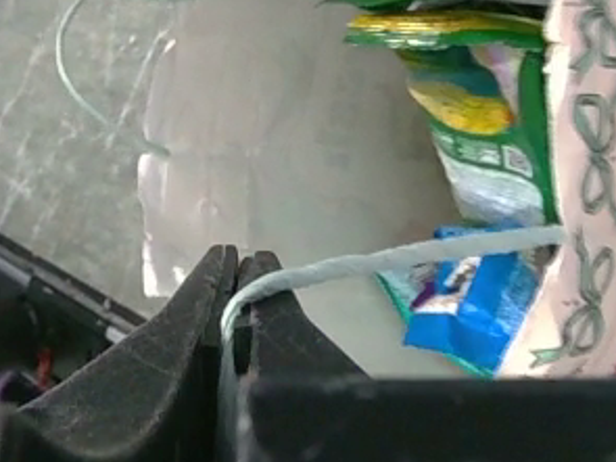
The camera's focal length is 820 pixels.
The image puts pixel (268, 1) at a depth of 313 mm.
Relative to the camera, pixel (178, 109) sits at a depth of 331 mm.
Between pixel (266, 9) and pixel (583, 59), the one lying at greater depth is pixel (266, 9).
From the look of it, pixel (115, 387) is 86 mm from the camera.
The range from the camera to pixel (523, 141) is 305 mm.
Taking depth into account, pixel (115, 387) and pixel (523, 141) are 245 mm apart.
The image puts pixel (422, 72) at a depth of 320 mm.
